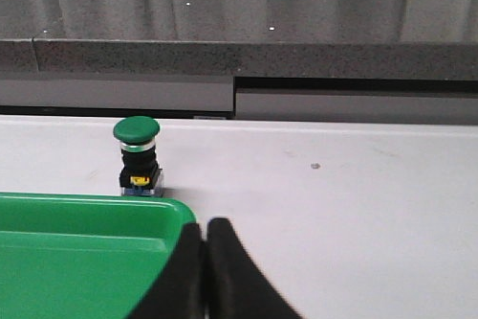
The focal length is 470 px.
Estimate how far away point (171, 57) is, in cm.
51.7
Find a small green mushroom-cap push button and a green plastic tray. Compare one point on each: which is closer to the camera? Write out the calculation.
Small green mushroom-cap push button: at (135, 129), depth ≈ 38.2 cm
Green plastic tray: at (16, 280), depth ≈ 34.3 cm
Compare the depths: 34.3 < 38.2
Closer to the camera: green plastic tray
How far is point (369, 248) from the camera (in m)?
0.363
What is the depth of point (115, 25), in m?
0.569
